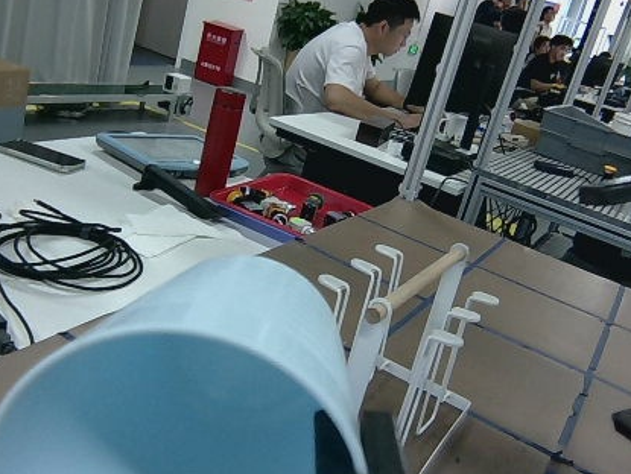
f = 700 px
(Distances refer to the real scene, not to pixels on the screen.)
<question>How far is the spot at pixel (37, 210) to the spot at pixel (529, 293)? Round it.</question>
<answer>82 centimeters</answer>
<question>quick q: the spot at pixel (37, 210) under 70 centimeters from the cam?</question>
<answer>nope</answer>
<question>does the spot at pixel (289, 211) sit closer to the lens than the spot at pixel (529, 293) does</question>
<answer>nope</answer>
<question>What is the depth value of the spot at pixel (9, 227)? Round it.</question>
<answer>106 centimeters</answer>
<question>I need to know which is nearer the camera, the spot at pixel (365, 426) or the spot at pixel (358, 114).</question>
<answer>the spot at pixel (365, 426)</answer>
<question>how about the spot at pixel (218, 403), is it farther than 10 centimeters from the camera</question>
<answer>yep</answer>
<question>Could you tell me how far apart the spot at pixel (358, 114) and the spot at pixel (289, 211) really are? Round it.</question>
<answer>126 centimeters</answer>
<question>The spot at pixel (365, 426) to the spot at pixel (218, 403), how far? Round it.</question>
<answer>7 centimeters</answer>
